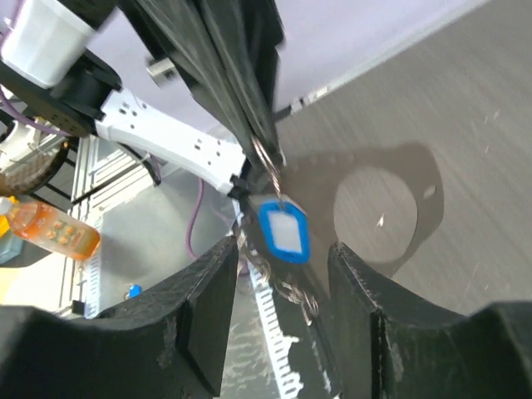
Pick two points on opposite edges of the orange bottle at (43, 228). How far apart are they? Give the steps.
True span ~ 7.7 cm
Edge pixels: (36, 244), (53, 208)
Apparent span = sqrt((53 - 36)**2 + (244 - 208)**2) = 40 px
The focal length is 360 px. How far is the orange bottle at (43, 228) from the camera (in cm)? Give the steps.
Distance = focal length * true span / apparent span = 360 * 7.7 / 40 = 69.3 cm
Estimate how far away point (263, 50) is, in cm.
18.7
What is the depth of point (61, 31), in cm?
32.3
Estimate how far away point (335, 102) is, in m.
0.710
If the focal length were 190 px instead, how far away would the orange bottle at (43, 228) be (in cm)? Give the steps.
Distance = focal length * true span / apparent span = 190 * 7.7 / 40 = 36.6 cm
